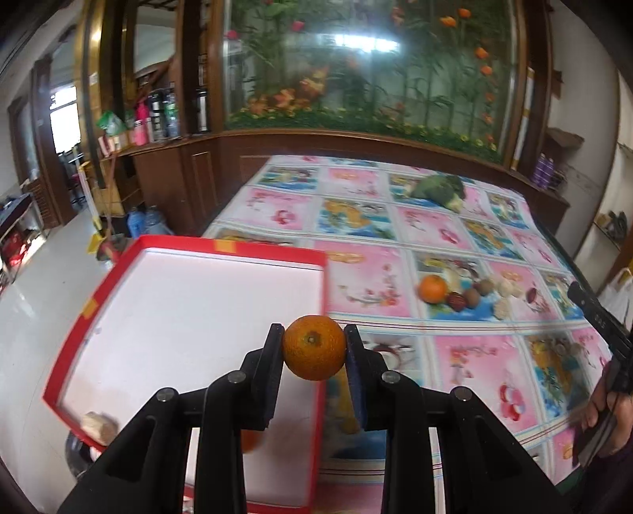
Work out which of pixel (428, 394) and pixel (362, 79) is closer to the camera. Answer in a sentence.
Pixel (428, 394) is closest.
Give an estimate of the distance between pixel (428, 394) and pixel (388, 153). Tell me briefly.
134.4 cm
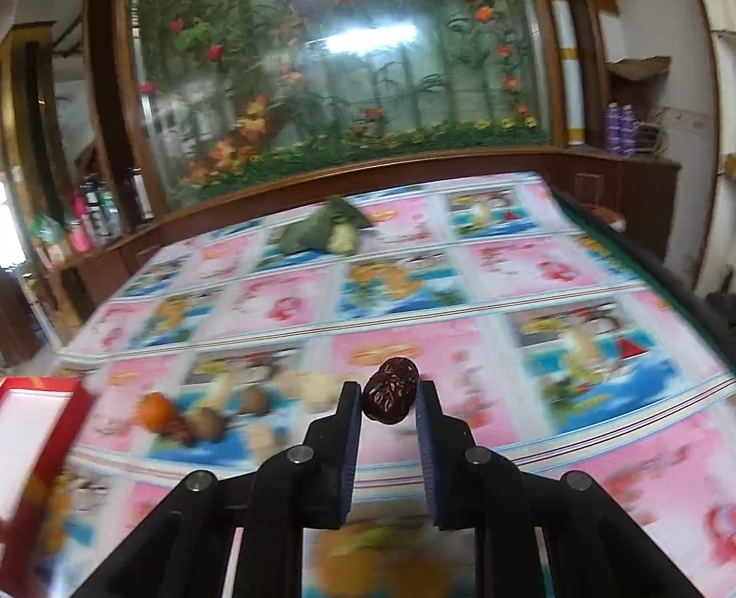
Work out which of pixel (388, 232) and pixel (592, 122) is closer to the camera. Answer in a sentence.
Pixel (388, 232) is closest.
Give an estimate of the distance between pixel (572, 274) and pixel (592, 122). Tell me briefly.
136.8 cm
